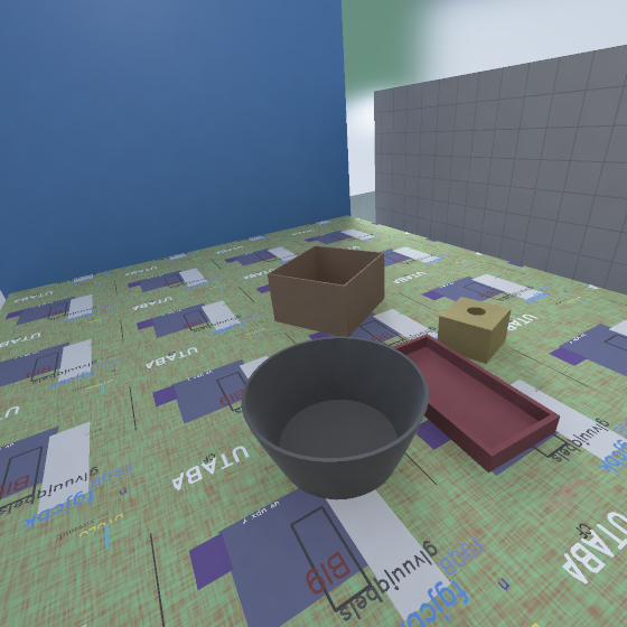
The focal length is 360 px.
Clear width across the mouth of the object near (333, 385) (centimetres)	15.6 cm
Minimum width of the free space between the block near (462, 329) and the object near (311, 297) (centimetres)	11.9 cm
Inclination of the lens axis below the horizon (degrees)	28°
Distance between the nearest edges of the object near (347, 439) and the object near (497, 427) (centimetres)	2.8 cm
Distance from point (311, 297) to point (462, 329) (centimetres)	20.6 cm
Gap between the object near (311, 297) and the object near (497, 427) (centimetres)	7.8 cm
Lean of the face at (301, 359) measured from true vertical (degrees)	16°
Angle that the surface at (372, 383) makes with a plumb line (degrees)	18°
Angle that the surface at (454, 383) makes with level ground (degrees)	0°
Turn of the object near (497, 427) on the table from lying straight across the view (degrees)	64°
